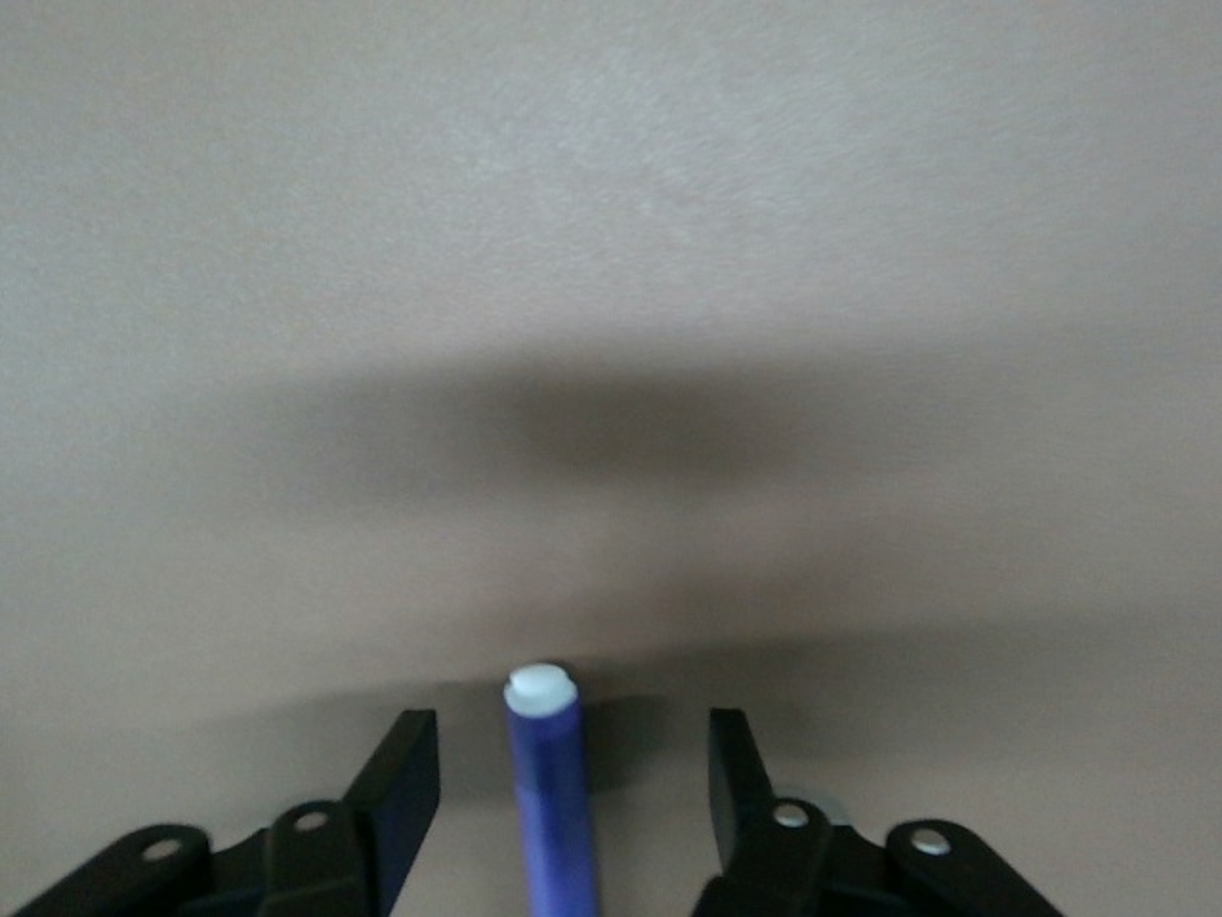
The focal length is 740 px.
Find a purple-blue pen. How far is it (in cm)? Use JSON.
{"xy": [541, 696], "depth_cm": 15.7}
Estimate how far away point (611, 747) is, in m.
0.166
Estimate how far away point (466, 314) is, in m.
0.146
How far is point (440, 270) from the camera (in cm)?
14.5
